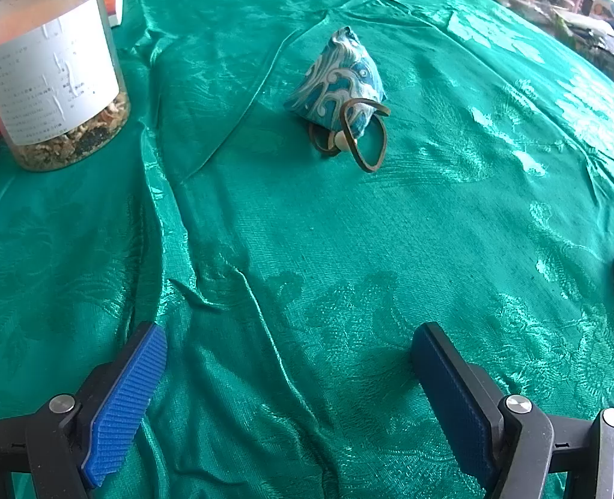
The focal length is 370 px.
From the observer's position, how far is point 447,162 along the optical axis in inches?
6.83

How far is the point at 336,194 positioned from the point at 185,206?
6.5 centimetres

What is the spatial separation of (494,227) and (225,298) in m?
0.117

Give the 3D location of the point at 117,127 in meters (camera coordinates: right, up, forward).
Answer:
(-0.106, 0.068, 0.181)

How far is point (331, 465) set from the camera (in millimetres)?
96

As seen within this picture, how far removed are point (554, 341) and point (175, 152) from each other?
0.190m

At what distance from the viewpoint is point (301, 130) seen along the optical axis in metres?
0.184

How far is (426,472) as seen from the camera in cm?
9.4

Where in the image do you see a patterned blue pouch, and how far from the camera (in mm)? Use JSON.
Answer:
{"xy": [341, 83], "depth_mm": 158}

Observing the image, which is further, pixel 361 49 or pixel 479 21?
pixel 479 21

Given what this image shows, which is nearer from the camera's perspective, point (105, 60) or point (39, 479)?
point (39, 479)

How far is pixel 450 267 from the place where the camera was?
139 millimetres

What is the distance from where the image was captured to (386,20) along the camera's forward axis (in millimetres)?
281

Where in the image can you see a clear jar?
(40, 50)

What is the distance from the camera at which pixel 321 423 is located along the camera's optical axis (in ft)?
0.339

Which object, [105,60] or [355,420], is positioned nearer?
[355,420]

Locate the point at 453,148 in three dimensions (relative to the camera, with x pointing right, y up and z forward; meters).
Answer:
(0.078, 0.052, 0.180)

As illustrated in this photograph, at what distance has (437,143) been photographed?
18.1 cm

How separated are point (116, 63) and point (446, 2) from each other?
375 mm
